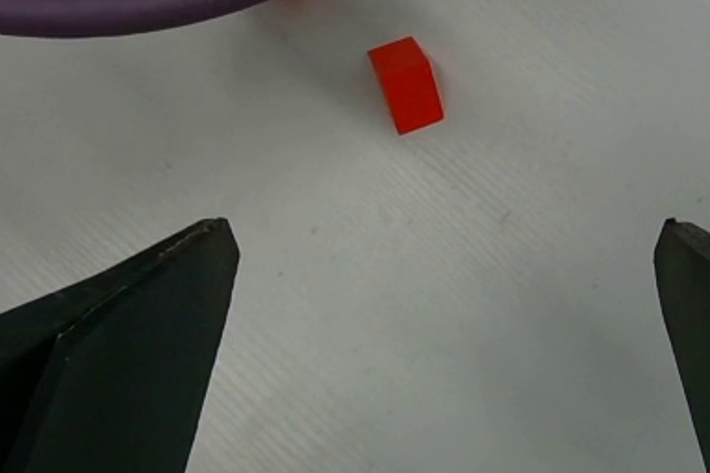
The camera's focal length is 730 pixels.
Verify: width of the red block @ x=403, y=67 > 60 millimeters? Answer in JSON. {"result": false}
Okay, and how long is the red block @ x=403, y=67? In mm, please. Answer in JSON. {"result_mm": 44}
